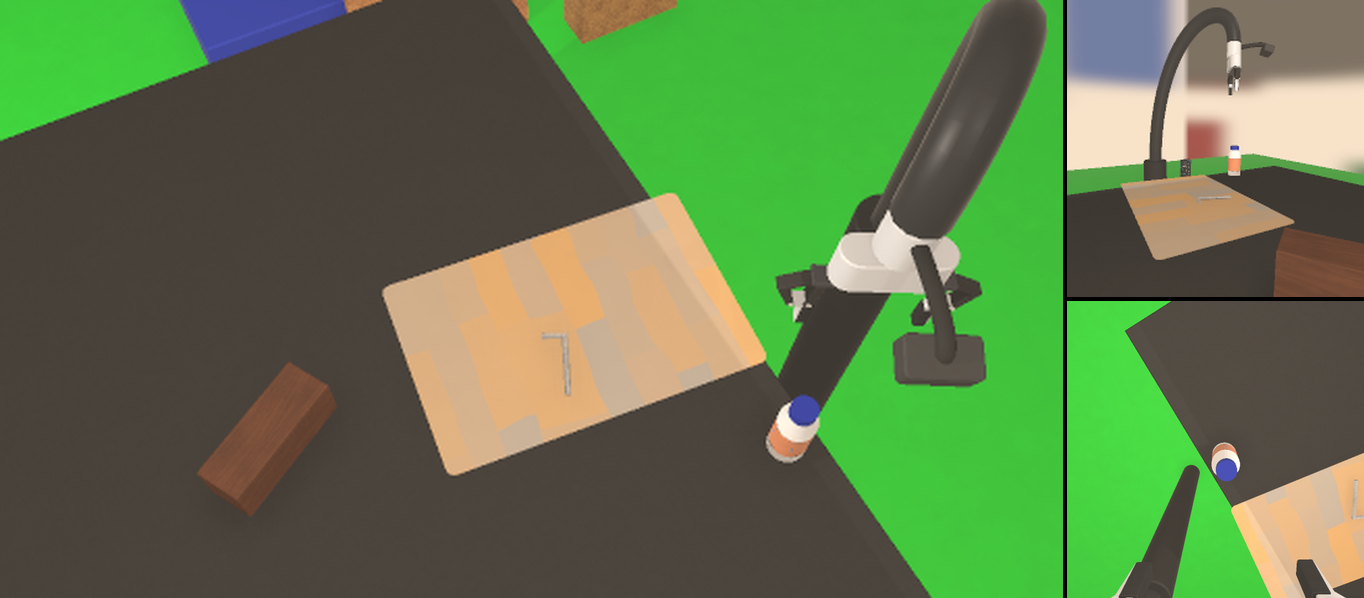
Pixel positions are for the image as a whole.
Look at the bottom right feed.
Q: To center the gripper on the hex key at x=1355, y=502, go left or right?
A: Right.
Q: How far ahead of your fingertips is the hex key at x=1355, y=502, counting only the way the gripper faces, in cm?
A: Roughly 27.5 cm.
